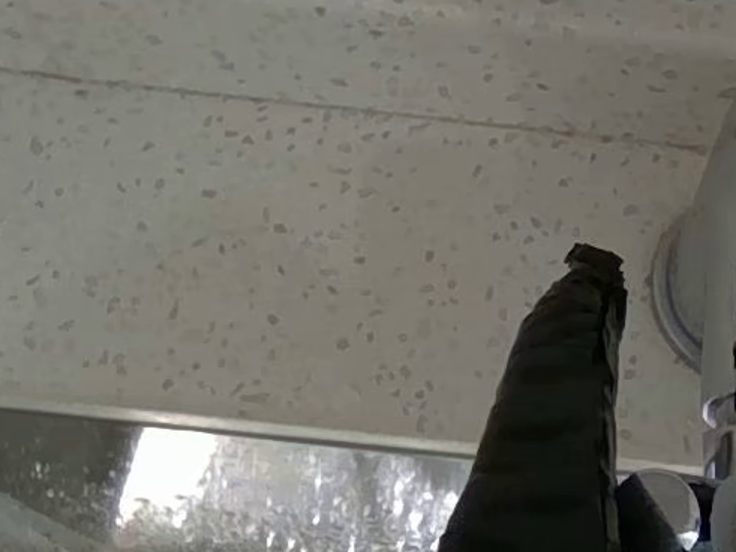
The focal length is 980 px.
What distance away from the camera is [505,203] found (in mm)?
239

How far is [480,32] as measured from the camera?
22.9cm

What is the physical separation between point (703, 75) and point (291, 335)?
0.375 feet

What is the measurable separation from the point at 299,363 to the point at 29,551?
0.612ft

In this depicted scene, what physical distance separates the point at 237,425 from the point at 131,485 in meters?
0.079

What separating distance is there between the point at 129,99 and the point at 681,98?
13.7cm

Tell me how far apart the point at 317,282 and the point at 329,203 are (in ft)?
0.067

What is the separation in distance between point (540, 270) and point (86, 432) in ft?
0.386

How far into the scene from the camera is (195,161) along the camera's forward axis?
256mm

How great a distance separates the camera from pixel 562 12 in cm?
22.2

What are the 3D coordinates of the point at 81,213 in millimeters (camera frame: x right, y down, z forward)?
(-66, -14, 256)

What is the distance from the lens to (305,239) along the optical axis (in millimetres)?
245

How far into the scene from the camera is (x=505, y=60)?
9.19 inches

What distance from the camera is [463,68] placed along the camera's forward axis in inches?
9.36

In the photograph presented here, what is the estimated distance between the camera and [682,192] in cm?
23.2

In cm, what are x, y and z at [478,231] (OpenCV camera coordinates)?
(2.8, -1.0, 23.8)

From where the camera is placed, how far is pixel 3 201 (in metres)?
0.260

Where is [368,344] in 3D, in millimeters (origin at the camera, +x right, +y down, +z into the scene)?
(1, 17, 233)
